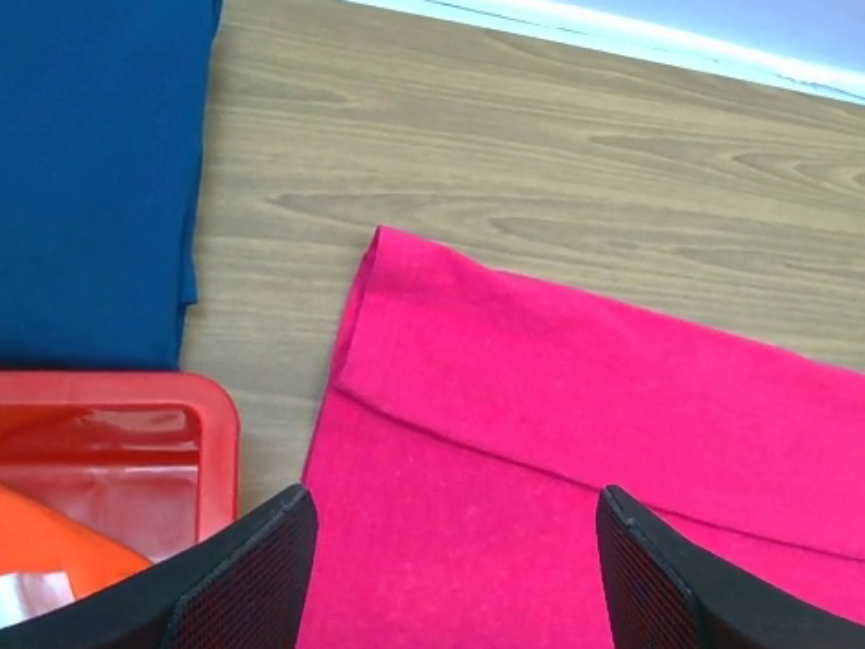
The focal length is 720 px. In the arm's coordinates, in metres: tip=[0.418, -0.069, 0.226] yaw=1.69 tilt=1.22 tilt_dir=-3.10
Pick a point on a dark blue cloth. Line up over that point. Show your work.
Dark blue cloth: at (48, 89)
Where the gripper would land: (371, 595)
Gap right in the image: about -0.170 m
Gap up in the image: about 0.231 m
Image right, in the arm's axes = (cos(yaw), sin(yaw)) = (cos(1.69), sin(1.69)) = (-0.119, 0.993)
Image up, in the arm's axes = (-sin(yaw), cos(yaw)) = (-0.993, -0.119)
Move = gap right * image right + gap up * image up = -0.170 * (-0.119, 0.993) + 0.231 * (-0.993, -0.119) = (-0.209, -0.196) m
New position = tip + move = (0.418, -0.069) + (-0.209, -0.196) = (0.209, -0.265) m
Length of the move = sqrt((-0.209)^2 + (-0.196)^2) = 0.287 m
Lined up to begin with (within 0.02 m)? 0.287 >= 0.02, so no
